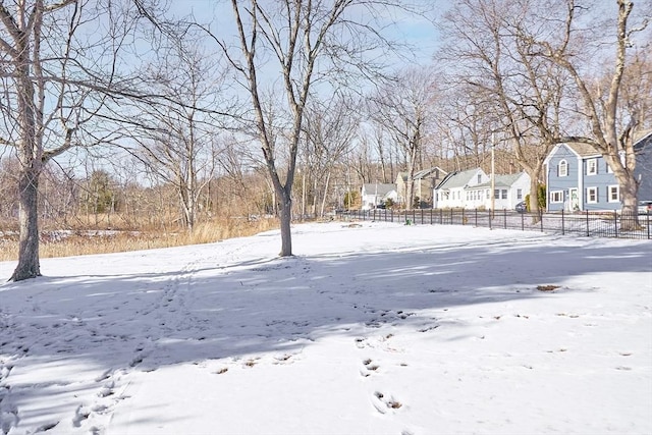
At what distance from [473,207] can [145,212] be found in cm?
3861

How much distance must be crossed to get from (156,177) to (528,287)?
5.97 metres

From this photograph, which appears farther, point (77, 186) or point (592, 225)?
point (592, 225)

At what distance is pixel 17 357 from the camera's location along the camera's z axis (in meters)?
4.54

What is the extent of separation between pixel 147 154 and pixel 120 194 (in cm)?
183

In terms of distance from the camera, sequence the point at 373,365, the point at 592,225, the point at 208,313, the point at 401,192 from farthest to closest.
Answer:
the point at 401,192 → the point at 592,225 → the point at 208,313 → the point at 373,365

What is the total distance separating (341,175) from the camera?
7988 cm

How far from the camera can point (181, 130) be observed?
220 inches

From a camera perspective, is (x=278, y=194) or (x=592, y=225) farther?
(x=592, y=225)

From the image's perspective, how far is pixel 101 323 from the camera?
5.77 meters

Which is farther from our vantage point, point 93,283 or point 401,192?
point 401,192

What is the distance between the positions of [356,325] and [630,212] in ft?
58.8

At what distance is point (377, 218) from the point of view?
39.6m

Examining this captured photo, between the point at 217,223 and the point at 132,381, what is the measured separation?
23.8m

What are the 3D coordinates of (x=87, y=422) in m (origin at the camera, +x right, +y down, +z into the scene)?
(-1.58, 1.35, 3.08)

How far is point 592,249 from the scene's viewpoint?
13164 mm

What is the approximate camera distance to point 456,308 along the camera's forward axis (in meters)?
6.26

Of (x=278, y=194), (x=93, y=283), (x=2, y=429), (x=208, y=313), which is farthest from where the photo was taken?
(x=278, y=194)

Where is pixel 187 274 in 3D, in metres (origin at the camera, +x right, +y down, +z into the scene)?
(-2.98, 1.23, 10.05)

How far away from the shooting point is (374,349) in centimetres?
458

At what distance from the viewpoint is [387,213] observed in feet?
133

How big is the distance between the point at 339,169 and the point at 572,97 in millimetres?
55036

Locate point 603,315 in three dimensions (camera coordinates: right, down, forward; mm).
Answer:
(3392, 1195, 5699)
